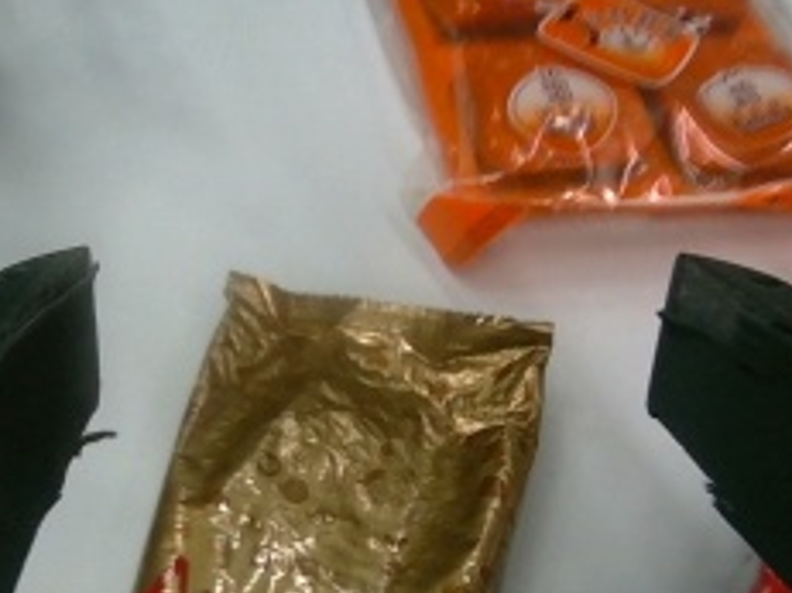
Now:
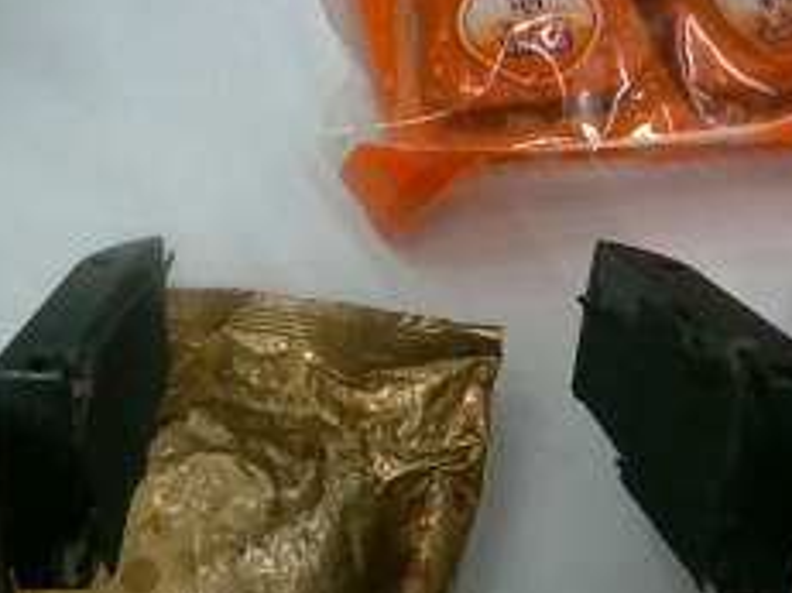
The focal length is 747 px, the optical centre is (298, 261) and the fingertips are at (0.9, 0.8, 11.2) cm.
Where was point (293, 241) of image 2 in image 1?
[377, 267]
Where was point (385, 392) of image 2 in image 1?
[464, 373]
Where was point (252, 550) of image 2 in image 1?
[371, 477]
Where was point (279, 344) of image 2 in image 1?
[380, 338]
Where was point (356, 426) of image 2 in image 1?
[442, 397]
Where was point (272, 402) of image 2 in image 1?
[377, 380]
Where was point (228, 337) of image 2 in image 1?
[341, 333]
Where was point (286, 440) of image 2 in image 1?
[390, 406]
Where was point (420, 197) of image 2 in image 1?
[482, 237]
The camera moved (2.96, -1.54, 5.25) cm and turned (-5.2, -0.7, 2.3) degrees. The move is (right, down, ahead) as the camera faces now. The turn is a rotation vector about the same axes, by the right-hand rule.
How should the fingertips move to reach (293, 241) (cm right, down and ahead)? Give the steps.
Same point in image 1: (377, 267)
Lens distortion: small
Corrected for the turn = (377, 267) rotated by (5.2, 0.7, -2.3) degrees = (385, 196)
Disparity in x = 385 - 293 = 92 px
Pixels from centre = 385 - 298 = 87 px
Depth = (focal length * move right - pixels from centre * move ahead) / disparity = (747 * 2.96 - 87 * 5.25) / 92 = (2211.12 - 456.75) / 92 = 1754.37 / 92 = 19.1 cm
Right of the camera = (x - centre x) * depth / focal length = (293 - 298) * 19.1 / 747 = -0.1 cm
Down from the camera = (y - centre y) * depth / focal length = (241 - 261) * 19.1 / 747 = -0.5 cm
Offset = (right, down, depth) - fingertips = (-0.1, -0.5, 19.1) - (0.9, 0.8, 11.2) = (-1.0, -1.3, 7.9) cm
If I closed now, would that point be between the fingertips? no
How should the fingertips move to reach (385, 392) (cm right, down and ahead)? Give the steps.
Same point in image 1: (464, 373)
Lens distortion: small
Corrected for the turn = (464, 373) rotated by (5.2, 0.7, -2.3) degrees = (475, 298)
Disparity in y = 298 - 392 = -94 px
Pixels from centre = 298 - 261 = 37 px
Depth = (focal length * move down - pixels from centre * move ahead) / disparity = (747 * (-1.54) - 37 * 5.25) / (-94) = (-1150.38 - 194.25) / (-94) = -1344.63 / (-94) = 14.3 cm
Right of the camera = (x - centre x) * depth / focal length = (385 - 298) * 14.3 / 747 = 1.7 cm
Down from the camera = (y - centre y) * depth / focal length = (392 - 261) * 14.3 / 747 = 2.5 cm
Offset = (right, down, depth) - fingertips = (1.7, 2.5, 14.3) - (0.9, 0.8, 11.2) = (0.8, 1.7, 3.1) cm
If I closed now, would that point be between the fingertips? no
